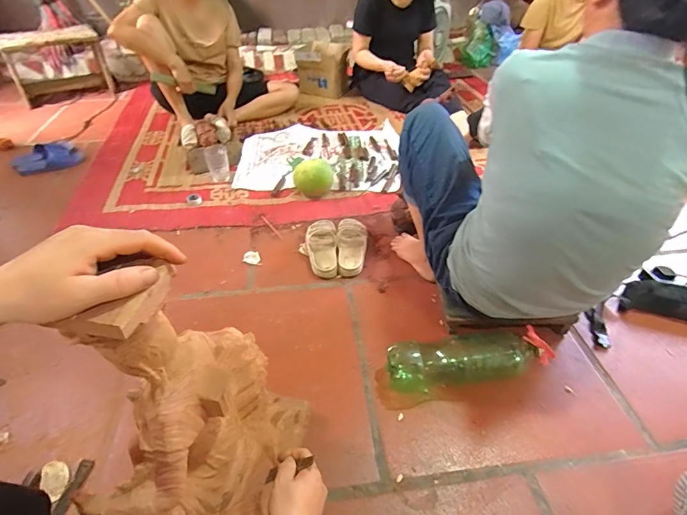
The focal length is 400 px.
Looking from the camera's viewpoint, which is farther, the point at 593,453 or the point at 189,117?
the point at 189,117

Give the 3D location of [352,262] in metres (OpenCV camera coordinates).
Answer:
(0.026, 0.013, 1.114)

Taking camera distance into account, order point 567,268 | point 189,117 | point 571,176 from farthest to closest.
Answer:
point 189,117 → point 567,268 → point 571,176

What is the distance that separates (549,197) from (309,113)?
5.075ft

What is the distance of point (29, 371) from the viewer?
88.9 centimetres

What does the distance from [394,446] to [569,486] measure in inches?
12.19

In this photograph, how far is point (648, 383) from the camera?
85.9 centimetres

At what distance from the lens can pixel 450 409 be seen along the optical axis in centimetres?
80.8

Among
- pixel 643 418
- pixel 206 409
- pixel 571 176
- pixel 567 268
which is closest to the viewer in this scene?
pixel 206 409

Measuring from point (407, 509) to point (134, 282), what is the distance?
610mm

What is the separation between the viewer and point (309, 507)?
469 millimetres

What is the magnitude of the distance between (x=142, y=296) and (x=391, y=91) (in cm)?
182.2

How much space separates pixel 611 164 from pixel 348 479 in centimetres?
67.5

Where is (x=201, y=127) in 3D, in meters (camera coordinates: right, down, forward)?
(-0.592, -0.544, 1.666)

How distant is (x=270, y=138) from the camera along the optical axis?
5.593 ft

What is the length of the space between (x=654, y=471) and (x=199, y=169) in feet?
5.165

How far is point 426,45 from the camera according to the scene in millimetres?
2001

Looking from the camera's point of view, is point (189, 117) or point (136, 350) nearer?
point (136, 350)

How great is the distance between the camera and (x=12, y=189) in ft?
4.986

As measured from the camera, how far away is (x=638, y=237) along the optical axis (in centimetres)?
64.4

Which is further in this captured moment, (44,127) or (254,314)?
(44,127)

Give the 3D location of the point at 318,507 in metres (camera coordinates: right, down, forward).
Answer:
(-0.029, 0.299, 0.476)

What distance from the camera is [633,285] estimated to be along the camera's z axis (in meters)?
1.027
